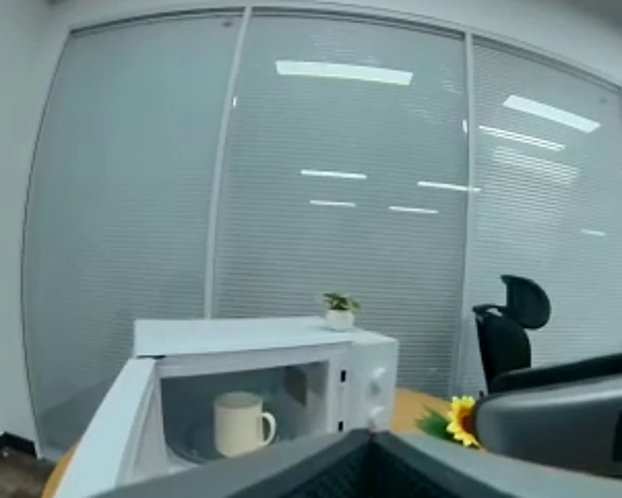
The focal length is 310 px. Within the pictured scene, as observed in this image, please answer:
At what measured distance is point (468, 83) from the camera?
1325 mm

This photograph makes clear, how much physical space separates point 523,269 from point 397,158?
79.4 cm

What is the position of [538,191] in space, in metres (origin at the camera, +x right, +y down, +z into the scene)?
(1.098, -0.310, 1.271)

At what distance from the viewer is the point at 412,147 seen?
1313 mm

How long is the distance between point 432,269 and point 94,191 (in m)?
1.587

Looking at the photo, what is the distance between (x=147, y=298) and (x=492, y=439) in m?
1.454

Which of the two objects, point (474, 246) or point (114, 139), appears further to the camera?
point (114, 139)

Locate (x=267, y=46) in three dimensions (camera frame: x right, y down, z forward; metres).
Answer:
(-0.234, -0.965, 1.388)

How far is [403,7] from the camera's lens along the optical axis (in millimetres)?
1381

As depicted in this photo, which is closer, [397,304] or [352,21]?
[397,304]

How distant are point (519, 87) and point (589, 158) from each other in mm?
563

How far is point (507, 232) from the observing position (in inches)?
49.58

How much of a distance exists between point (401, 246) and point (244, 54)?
116.2 cm

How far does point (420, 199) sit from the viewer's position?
1291mm

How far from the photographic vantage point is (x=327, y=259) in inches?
50.87

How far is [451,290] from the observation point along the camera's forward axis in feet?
4.103

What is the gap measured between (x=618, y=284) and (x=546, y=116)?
103.3cm

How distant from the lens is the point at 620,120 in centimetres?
129.2

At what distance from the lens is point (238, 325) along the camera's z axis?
649mm

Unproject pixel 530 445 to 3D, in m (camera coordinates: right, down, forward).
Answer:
(0.082, 0.076, 0.087)
